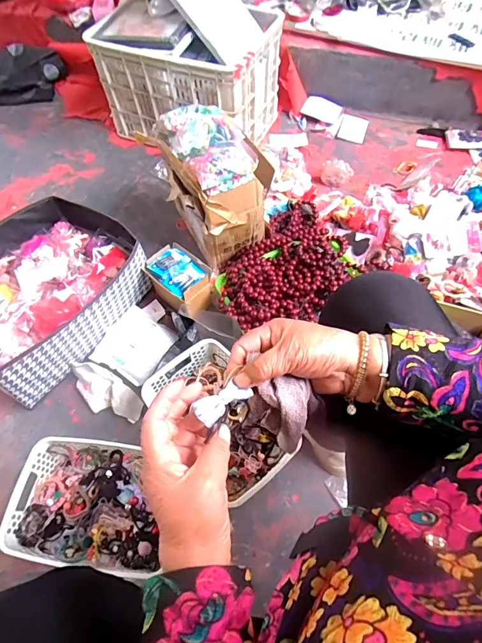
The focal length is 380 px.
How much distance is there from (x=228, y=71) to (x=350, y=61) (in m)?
0.514

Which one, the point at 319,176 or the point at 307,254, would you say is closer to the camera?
the point at 307,254

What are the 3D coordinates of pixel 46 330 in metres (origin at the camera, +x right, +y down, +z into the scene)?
(-0.407, 0.018, 0.792)

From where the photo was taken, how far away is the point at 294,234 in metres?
0.982

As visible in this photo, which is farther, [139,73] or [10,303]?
[139,73]

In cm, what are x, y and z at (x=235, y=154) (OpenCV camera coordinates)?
(-1.2, -36.4, 82.4)

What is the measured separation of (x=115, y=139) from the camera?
137.7cm

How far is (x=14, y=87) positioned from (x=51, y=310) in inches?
48.49

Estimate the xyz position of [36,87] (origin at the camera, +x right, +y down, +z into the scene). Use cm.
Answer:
(-82.2, -93.7, 151.9)

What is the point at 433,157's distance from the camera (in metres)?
1.227

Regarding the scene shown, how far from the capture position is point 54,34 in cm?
157.6

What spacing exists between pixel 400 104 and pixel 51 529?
5.170 feet

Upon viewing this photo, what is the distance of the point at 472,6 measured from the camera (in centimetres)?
139.7

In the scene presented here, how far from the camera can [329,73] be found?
1312 millimetres

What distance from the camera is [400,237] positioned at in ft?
3.103

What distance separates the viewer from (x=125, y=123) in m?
1.333

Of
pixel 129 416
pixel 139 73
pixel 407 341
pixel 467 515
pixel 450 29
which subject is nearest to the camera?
pixel 467 515

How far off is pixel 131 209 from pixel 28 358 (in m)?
0.624

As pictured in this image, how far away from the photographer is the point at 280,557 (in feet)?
2.276

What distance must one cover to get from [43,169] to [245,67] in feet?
2.476

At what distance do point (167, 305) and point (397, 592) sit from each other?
2.734 ft

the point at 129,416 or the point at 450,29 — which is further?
the point at 450,29

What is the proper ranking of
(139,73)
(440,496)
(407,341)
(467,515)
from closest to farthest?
(467,515)
(440,496)
(407,341)
(139,73)
